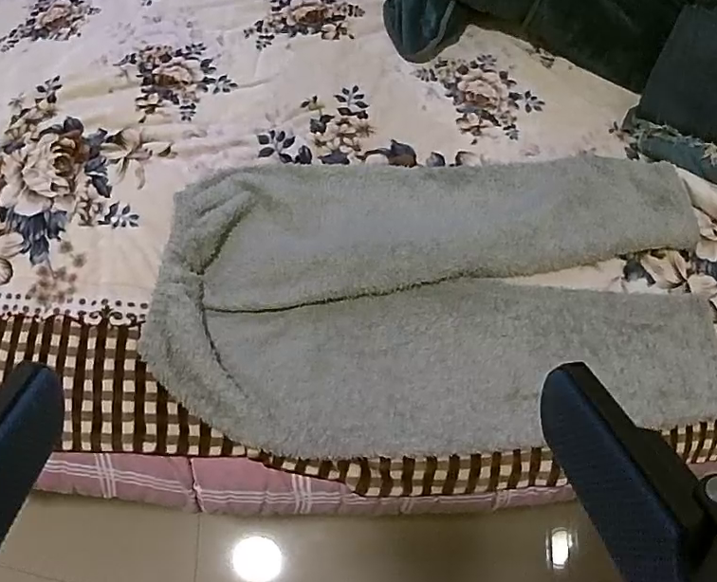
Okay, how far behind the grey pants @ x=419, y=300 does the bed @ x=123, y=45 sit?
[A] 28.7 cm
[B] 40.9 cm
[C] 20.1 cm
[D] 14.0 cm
[C] 20.1 cm
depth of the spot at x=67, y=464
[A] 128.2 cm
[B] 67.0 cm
[B] 67.0 cm
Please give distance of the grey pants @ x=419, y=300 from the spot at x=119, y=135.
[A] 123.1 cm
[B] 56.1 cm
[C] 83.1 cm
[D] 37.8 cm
[B] 56.1 cm
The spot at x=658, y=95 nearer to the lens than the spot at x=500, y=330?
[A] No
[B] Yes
[A] No
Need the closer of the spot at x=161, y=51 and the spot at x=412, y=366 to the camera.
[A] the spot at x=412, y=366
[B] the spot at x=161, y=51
[A] the spot at x=412, y=366
